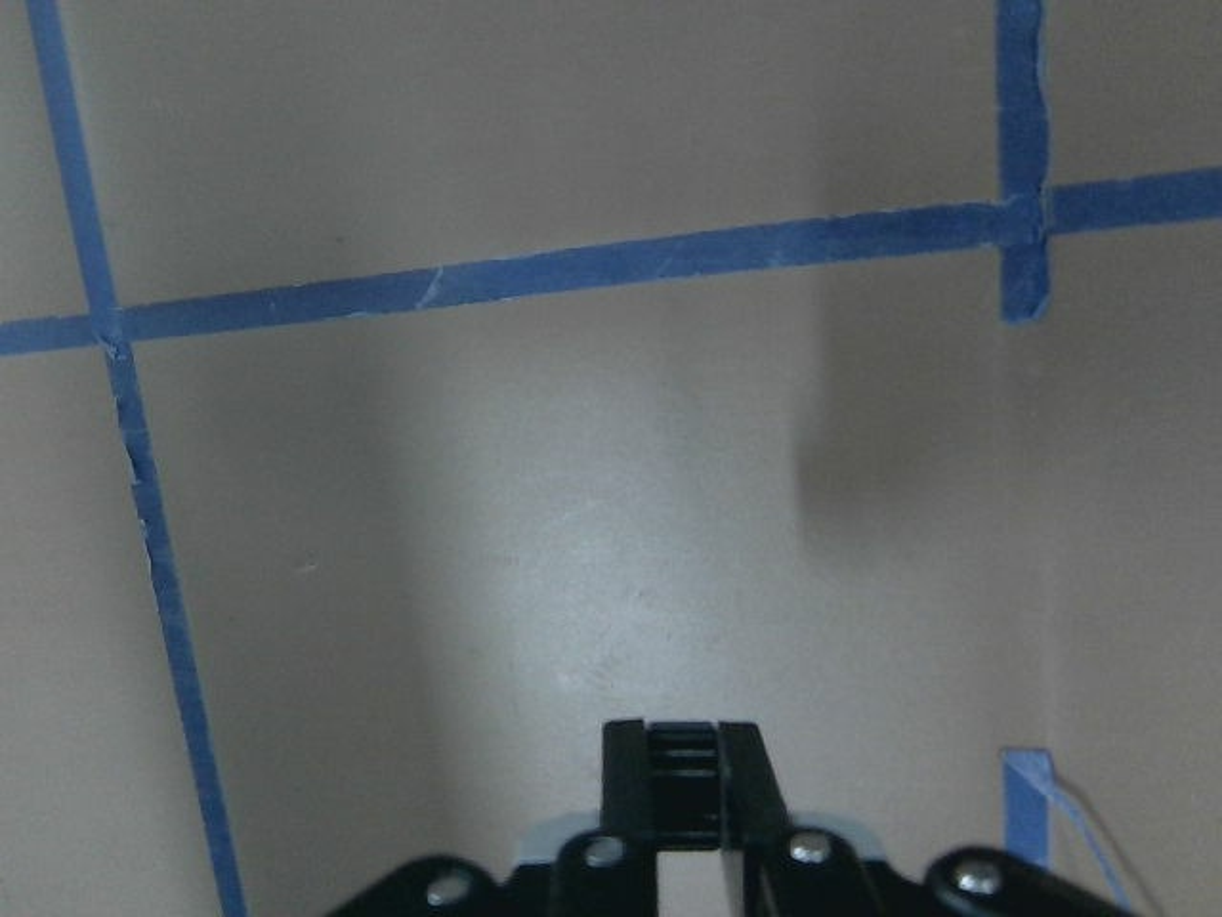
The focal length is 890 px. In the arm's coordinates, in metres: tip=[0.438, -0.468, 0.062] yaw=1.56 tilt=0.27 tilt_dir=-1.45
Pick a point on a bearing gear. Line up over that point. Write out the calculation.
Bearing gear: pixel (686, 738)
Going straight down, the gripper lands at: (680, 778)
Offset right in the picture ~ 0.003 m
Offset up in the picture ~ 0.011 m
Picture right, in the arm's axes = (cos(yaw), sin(yaw)) = (cos(1.56), sin(1.56)) = (0.011, 1.000)
Picture up, in the arm's axes = (-sin(yaw), cos(yaw)) = (-1.000, 0.011)
Move = offset right * picture right + offset up * picture up = 0.003 * (0.011, 1.000) + 0.011 * (-1.000, 0.011) = (-0.011, 0.003) m
Target = tip + move = (0.438, -0.468) + (-0.011, 0.003) = (0.427, -0.465) m
Distance to move = sqrt((-0.011)**2 + 0.003**2) = 0.011 m
Lined up before moving (within 0.02 m)? 0.011 < 0.02, so yes
